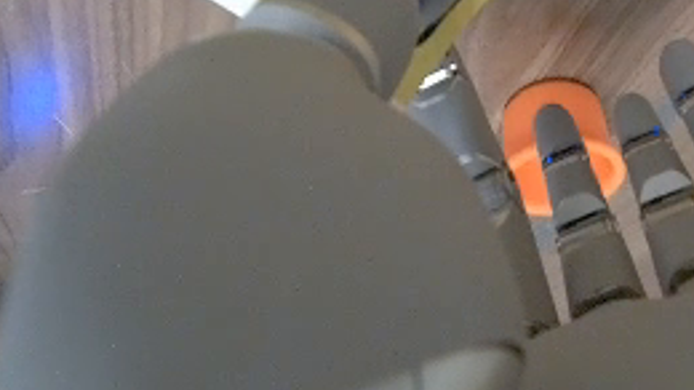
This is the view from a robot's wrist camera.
distant one of the spot at column 609, row 199, the spot at column 607, row 180: the spot at column 609, row 199
sensor-to-spot at column 12, row 68 distance: 10.9 inches
direct distance the spot at column 607, row 180–the spot at column 1, row 193: 11.7 inches
depth of the spot at column 596, row 78: 9.8 inches
